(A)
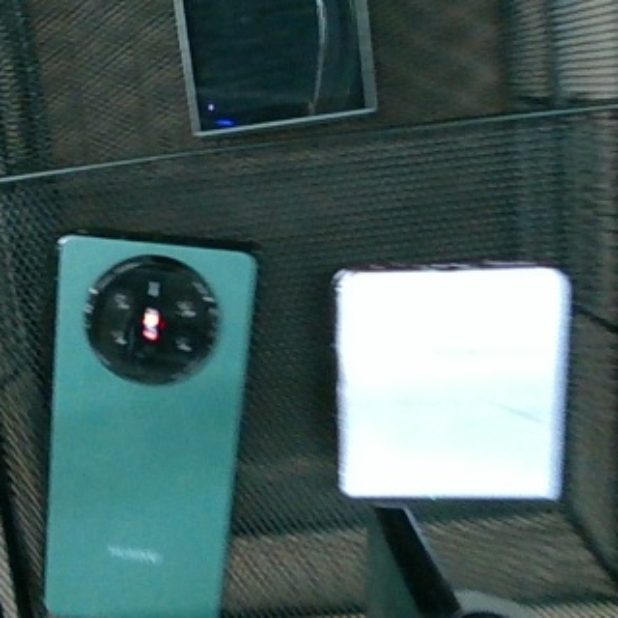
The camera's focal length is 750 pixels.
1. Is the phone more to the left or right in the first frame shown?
right
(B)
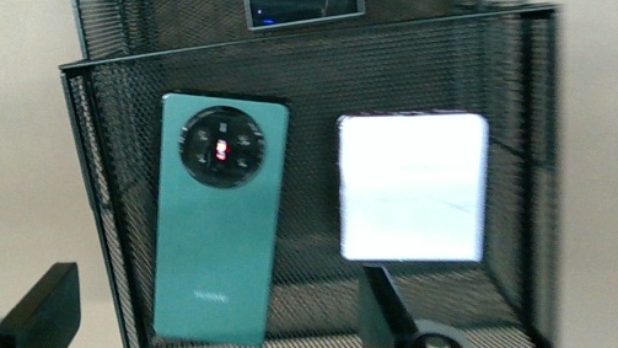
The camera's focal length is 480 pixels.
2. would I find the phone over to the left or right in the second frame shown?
right
